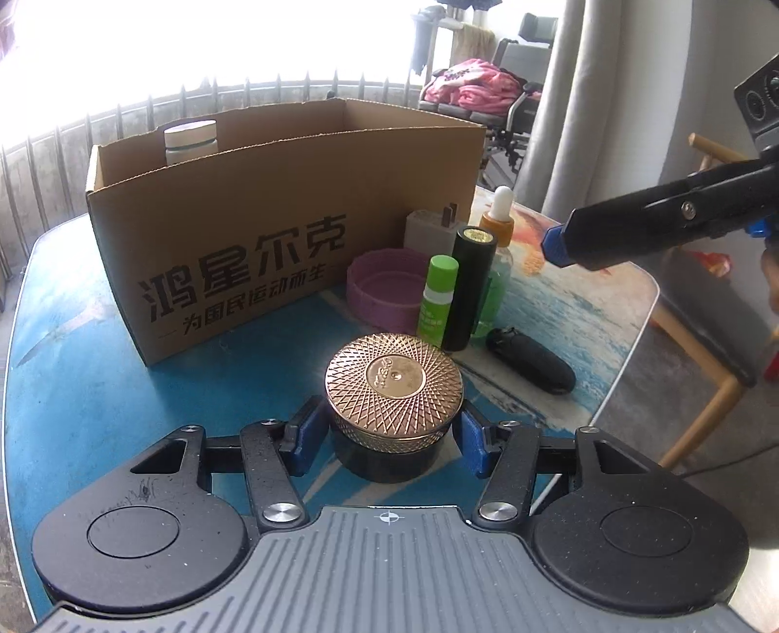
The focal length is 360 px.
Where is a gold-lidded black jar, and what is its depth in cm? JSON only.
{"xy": [393, 387], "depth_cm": 12.0}
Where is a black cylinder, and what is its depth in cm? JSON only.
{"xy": [474, 245], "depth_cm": 18.6}
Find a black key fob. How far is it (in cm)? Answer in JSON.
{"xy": [517, 350], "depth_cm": 22.5}
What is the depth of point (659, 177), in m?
0.871
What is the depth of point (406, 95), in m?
1.836
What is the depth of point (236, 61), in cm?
125.7
